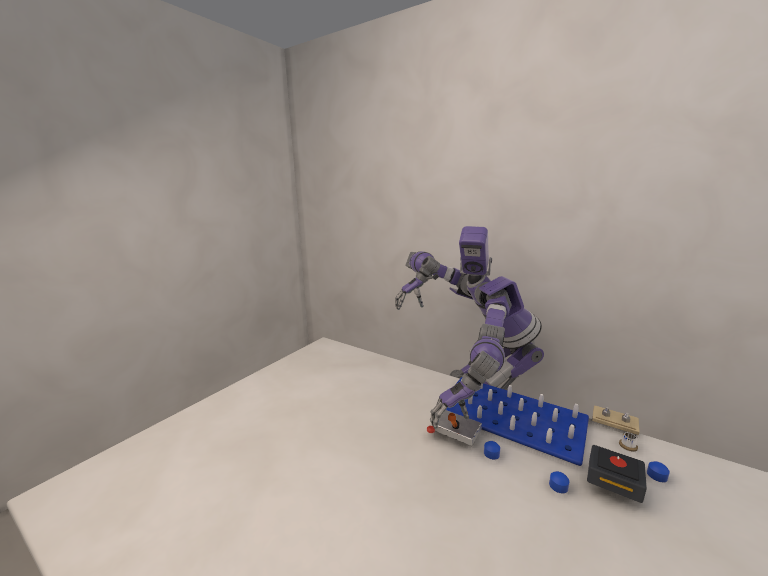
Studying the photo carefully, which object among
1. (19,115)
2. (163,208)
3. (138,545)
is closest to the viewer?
(138,545)

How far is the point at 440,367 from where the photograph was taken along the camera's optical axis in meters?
2.628

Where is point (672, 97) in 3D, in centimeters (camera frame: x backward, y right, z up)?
(-156.0, 131.2, 86.6)

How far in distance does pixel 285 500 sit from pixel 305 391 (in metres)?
0.534

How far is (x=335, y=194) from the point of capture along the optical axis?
2.778 meters

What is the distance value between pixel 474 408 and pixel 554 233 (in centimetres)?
119.0

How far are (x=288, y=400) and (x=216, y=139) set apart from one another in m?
1.922

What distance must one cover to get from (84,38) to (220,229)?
117.2cm

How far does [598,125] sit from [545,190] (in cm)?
38.0

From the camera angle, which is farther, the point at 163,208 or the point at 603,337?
the point at 163,208

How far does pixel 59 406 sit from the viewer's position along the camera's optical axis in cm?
186.9

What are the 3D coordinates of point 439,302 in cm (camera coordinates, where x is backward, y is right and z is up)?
(-249.2, 40.3, -10.5)

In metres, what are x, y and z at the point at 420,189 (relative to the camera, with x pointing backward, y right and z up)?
(-2.356, 0.251, 0.676)

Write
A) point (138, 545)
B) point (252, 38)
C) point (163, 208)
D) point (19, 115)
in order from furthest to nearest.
point (252, 38) > point (163, 208) > point (19, 115) > point (138, 545)

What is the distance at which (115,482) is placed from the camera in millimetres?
1028

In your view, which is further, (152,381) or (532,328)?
(152,381)

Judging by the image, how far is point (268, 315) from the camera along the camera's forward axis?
9.715 ft

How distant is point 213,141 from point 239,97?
39.9 cm

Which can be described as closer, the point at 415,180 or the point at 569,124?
the point at 569,124

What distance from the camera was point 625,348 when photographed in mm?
1910

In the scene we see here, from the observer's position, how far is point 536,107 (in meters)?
1.861

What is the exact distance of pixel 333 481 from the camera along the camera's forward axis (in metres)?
1.021

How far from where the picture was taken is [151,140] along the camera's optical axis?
2.043 meters
